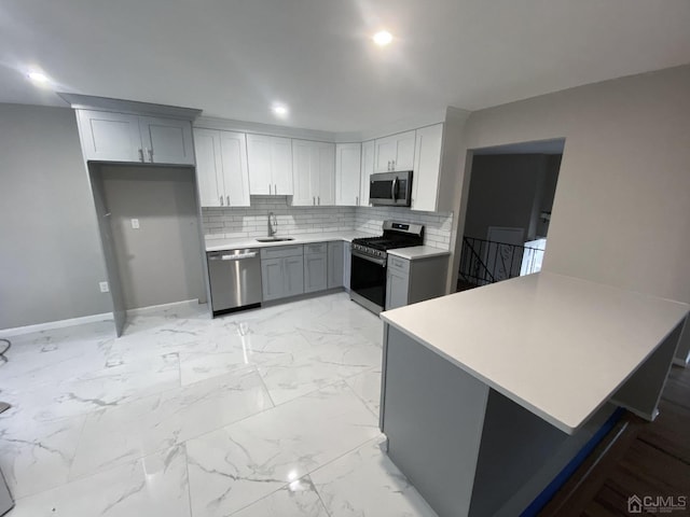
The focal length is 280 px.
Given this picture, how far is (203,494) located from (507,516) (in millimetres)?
1580

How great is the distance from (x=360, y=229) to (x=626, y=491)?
4.00 metres

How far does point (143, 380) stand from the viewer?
241 centimetres

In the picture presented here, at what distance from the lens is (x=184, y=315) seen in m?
3.66

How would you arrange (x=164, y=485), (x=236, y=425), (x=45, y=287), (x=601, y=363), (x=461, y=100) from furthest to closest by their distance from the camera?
(x=45, y=287), (x=461, y=100), (x=236, y=425), (x=164, y=485), (x=601, y=363)

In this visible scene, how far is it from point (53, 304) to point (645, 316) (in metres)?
5.42

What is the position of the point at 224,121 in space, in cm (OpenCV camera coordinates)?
(-145, -165, 337)

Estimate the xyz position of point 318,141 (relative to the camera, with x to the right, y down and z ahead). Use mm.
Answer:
(-388, -1717, 4109)

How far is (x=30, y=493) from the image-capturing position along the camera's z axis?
1516 mm

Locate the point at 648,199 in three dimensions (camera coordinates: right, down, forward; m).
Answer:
(2.19, -0.42, 2.02)

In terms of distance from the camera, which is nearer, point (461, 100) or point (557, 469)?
point (557, 469)

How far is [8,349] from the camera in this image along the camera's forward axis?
2.85 meters

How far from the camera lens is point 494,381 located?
3.35ft

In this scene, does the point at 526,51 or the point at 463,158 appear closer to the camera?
the point at 526,51

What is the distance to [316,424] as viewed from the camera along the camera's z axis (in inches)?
77.5

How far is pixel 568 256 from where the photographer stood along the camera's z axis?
2.44 meters

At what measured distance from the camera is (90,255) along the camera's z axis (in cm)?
331

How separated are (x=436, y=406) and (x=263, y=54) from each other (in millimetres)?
2273

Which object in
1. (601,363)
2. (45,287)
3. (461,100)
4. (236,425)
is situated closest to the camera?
(601,363)

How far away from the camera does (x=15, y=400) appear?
218 centimetres

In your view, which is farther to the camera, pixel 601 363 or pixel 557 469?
pixel 557 469

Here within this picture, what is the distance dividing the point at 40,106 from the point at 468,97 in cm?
424

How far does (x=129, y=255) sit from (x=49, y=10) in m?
2.79
